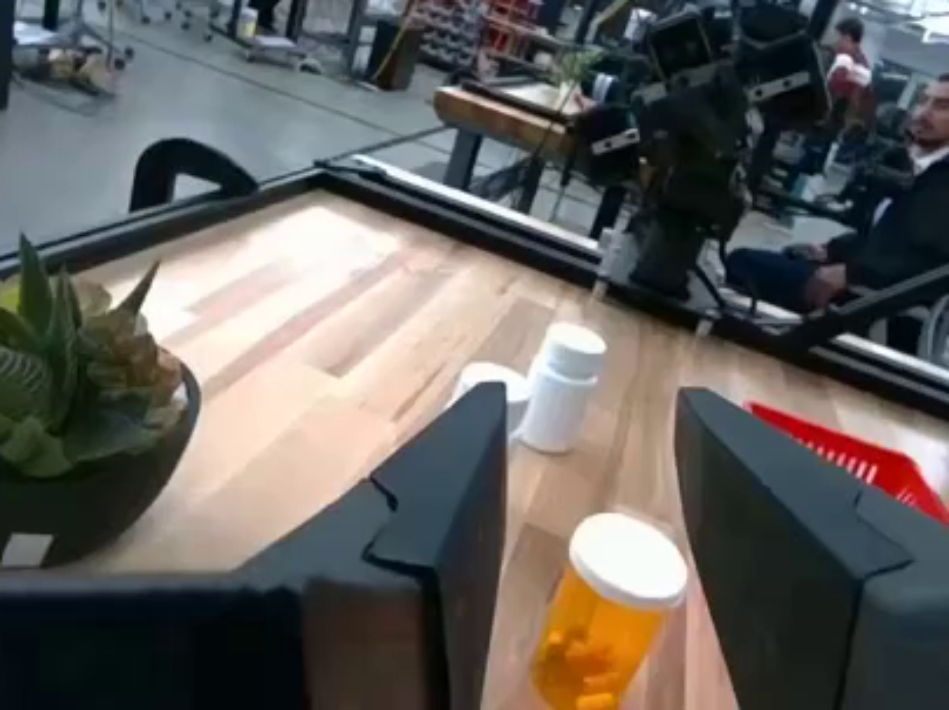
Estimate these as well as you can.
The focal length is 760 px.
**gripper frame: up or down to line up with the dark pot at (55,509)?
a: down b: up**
a

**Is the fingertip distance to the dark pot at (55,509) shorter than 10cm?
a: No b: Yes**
a

